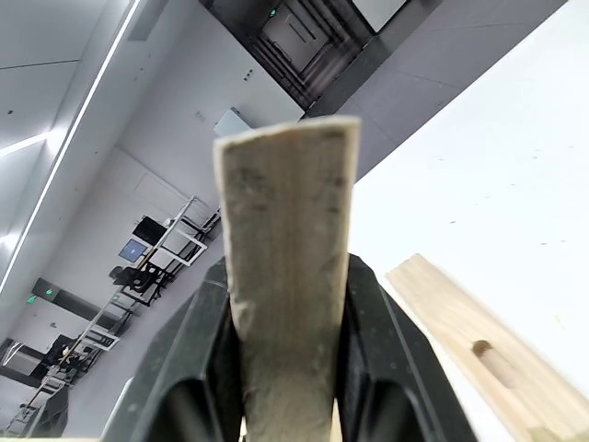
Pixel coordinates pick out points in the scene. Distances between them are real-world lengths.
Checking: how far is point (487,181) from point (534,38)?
I'd say 25.3 cm.
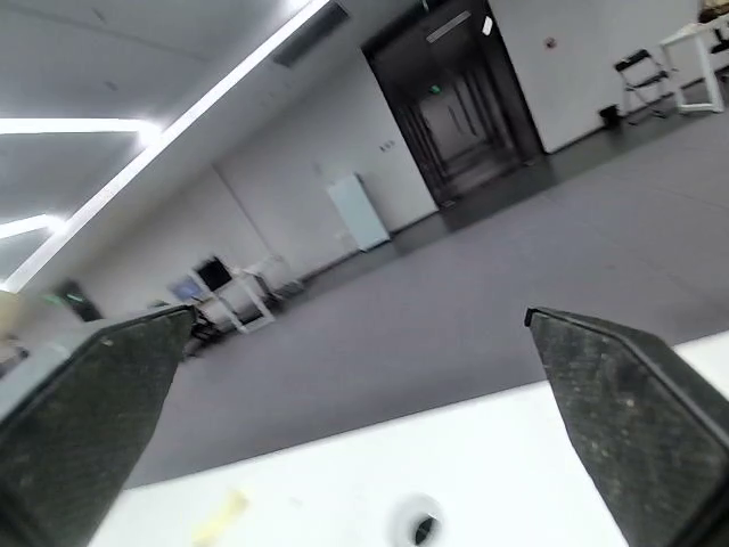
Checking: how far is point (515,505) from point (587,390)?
I'd say 29.1 cm.
